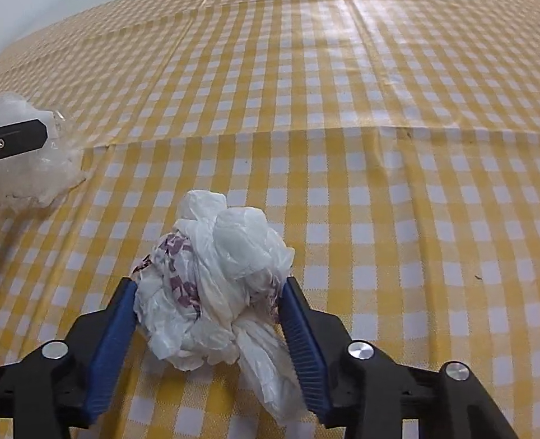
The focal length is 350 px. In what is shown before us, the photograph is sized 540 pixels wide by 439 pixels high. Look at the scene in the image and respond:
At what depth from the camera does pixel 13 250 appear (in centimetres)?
18.0

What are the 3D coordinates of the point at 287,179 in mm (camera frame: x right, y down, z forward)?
(9, -21, 185)

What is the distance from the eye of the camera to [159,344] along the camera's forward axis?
105 millimetres

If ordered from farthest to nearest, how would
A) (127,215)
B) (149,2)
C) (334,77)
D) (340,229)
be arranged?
1. (149,2)
2. (334,77)
3. (127,215)
4. (340,229)

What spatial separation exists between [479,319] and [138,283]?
0.140 m

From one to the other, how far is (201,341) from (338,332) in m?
0.045

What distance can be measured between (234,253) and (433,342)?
3.51 inches

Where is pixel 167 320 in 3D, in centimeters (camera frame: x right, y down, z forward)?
(-3.4, 3.5, 11.0)

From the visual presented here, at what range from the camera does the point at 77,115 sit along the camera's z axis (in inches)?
10.62

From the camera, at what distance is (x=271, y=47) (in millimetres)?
282

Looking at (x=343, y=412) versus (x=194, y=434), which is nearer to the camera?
(x=343, y=412)

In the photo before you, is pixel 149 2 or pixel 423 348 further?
pixel 149 2

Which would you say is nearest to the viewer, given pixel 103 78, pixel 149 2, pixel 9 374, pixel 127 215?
pixel 9 374

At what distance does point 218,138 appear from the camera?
21.4 cm

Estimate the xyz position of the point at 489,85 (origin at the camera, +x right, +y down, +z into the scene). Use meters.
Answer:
(0.176, -0.098, 0.212)

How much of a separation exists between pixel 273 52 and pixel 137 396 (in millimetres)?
273

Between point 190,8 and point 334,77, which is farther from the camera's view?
point 190,8

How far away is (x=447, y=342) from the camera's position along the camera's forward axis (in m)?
0.121

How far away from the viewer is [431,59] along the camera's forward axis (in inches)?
9.48

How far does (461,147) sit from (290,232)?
4.67 inches

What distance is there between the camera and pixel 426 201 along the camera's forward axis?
0.163m

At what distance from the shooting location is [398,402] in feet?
0.215

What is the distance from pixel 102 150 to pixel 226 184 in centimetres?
10.9
